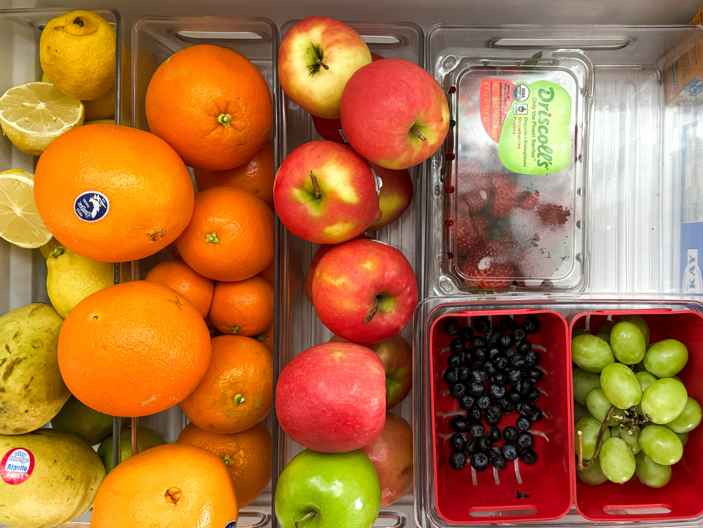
Relative to the camera, is the strawberry seen at <488, 266> nearer than the pink apple seen at <332, 398>?

no

Farther one, the red plastic basket seen at <507, 480> or pixel <365, 290>?

the red plastic basket seen at <507, 480>

What distance separates the plastic clamshell container seen at <515, 168> from the camera, in cm?

45.5 cm

Find the real distance, not the image one, between the pink apple seen at <332, 398> and the plastic clamshell container seen at <515, 168>. Give it in cm.

22.2 cm

How far away does the navel orange seen at <113, 193> sit from the point where this was shot, in cm?

37.0 cm

